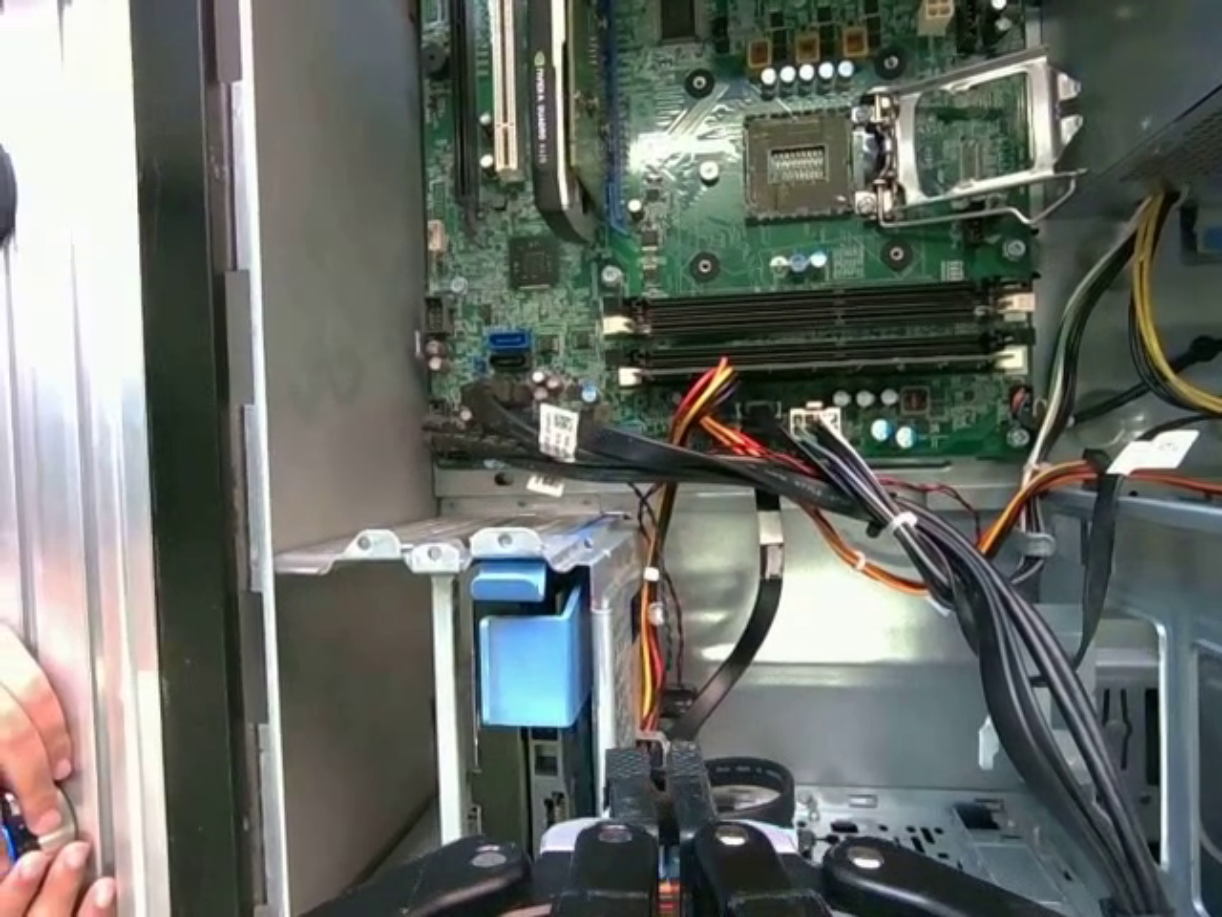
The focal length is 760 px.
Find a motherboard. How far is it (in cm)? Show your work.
Position in the image: (652, 167)
Opposite edges: (428, 230), (1032, 230)
Size in the image = 1032 - 428 = 604 px
Real size ≈ 24.2 cm
Distance from the camera = focal length * real size / size in the image = 760 * 24.2 / 604 = 30.5 cm
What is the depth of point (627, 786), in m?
0.135
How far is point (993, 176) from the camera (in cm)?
28.3
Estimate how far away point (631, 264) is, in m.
0.314
